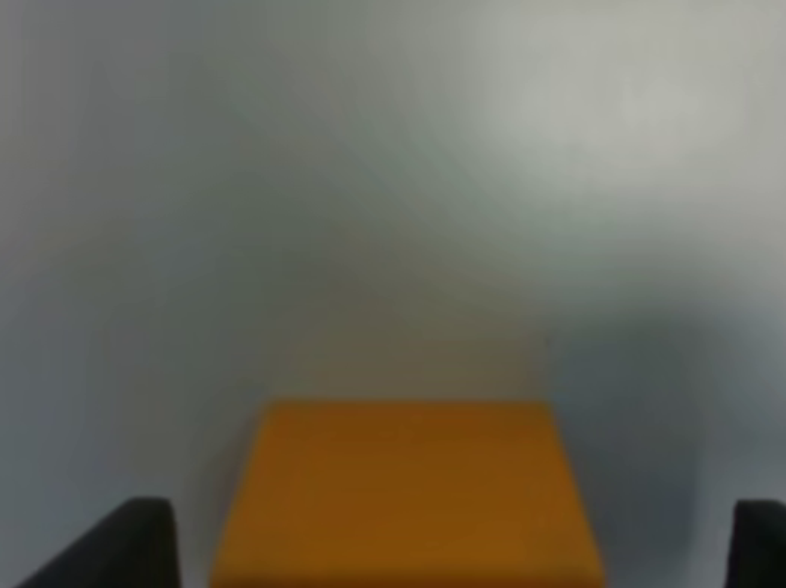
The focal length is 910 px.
Q: From the jaws, how far left or right is the orange block?
A: left: 0.7 cm
